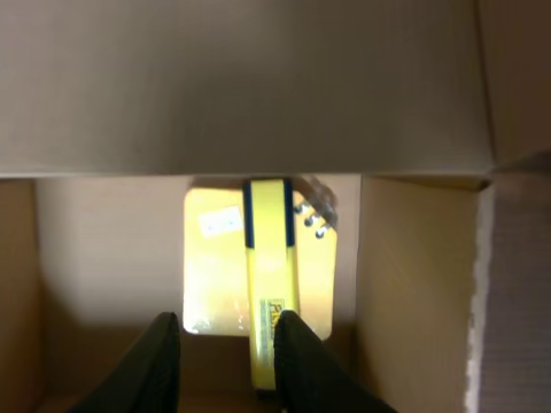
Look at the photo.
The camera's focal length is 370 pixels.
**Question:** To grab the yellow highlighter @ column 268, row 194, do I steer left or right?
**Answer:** Right, that's it.

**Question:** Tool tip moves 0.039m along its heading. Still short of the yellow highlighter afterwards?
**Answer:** Yep

